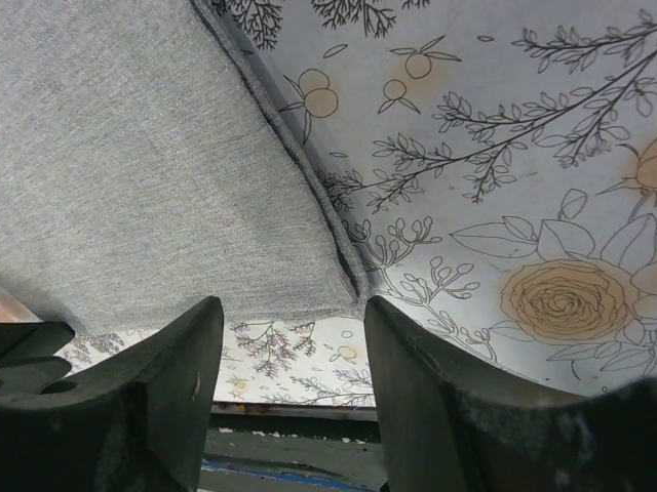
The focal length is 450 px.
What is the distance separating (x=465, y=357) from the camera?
0.308ft

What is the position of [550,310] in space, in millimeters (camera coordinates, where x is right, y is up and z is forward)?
(76, -22, 157)

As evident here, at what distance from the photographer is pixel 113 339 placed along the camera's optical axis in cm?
29.7

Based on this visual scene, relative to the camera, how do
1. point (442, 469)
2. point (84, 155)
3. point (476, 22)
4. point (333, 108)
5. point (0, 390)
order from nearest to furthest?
1. point (442, 469)
2. point (476, 22)
3. point (333, 108)
4. point (84, 155)
5. point (0, 390)

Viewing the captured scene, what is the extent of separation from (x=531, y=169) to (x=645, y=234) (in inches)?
1.44

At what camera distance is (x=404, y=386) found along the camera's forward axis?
95 millimetres

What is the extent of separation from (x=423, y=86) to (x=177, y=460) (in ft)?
0.36

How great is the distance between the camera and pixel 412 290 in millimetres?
172

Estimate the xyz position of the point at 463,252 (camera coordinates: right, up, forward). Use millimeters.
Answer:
(45, -2, 153)

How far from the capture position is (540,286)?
0.15 m

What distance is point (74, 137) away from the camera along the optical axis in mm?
175

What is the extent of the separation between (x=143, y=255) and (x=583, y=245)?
190 millimetres

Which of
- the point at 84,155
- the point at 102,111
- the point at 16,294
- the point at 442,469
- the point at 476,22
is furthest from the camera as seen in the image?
the point at 16,294

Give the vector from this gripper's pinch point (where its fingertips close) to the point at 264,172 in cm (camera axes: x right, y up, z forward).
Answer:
(-1.1, 4.6, 0.9)

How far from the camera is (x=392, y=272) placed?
6.68 inches

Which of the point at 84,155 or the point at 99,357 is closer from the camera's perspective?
the point at 84,155

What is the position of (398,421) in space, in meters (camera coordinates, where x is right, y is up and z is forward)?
(0.016, -0.040, 0.101)

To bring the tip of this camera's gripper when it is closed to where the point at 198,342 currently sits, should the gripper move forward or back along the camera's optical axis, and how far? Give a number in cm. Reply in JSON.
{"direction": "back", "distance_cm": 4.0}

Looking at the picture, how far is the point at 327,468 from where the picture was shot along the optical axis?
0.31 m

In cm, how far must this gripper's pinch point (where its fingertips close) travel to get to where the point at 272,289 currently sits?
5.9

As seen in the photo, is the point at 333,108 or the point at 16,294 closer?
the point at 333,108

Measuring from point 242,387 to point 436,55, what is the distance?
227mm

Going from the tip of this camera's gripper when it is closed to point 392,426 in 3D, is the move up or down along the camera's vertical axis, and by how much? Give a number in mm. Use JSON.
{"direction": "down", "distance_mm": 24}

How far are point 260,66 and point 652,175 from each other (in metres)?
0.11

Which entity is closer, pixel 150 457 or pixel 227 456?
pixel 150 457

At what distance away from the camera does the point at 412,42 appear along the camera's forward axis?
115mm

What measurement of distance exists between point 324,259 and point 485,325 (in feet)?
0.21
